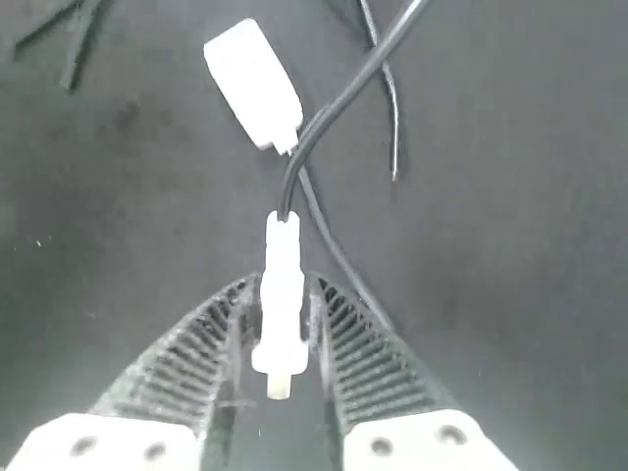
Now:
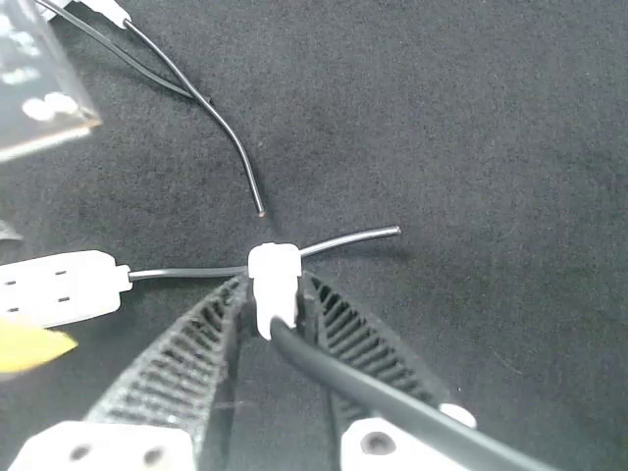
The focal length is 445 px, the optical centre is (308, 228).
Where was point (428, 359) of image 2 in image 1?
[461, 346]
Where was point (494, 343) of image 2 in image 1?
[518, 354]
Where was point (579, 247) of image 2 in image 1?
[619, 305]
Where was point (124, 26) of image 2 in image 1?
out of view
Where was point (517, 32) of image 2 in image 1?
out of view
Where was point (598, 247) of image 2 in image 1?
out of view
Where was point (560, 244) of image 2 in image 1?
[606, 297]
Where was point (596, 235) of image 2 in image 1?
out of view
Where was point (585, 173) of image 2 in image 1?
out of view
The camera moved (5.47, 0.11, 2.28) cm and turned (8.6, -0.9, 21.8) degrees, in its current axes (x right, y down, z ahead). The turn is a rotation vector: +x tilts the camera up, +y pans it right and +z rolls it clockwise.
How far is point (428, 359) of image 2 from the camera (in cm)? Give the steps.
In image 1: (461, 346)
Lens distortion: small
Without the rotation = (461, 346) rotated by (-8.6, 0.9, -21.8) degrees = (523, 349)
Shift in x = 523 - 428 = 95 px
Pixels from centre = 523 - 308 = 215 px
Depth = (focal length · move right - pixels from centre · move ahead) / shift = (445 · 5.47 - 215 · 2.28) / 95 = (2434.15 - 490.2) / 95 = 1943.95 / 95 = 20.5 cm
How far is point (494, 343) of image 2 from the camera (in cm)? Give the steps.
In image 1: (518, 354)
Lens distortion: small
Without the rotation = (518, 354) rotated by (-8.6, 0.9, -21.8) degrees = (582, 334)
Shift in x = 582 - 494 = 88 px
Pixels from centre = 582 - 308 = 274 px
Depth = (focal length · move right - pixels from centre · move ahead) / shift = (445 · 5.47 - 274 · 2.28) / 88 = (2434.15 - 624.72) / 88 = 1809.43 / 88 = 20.6 cm
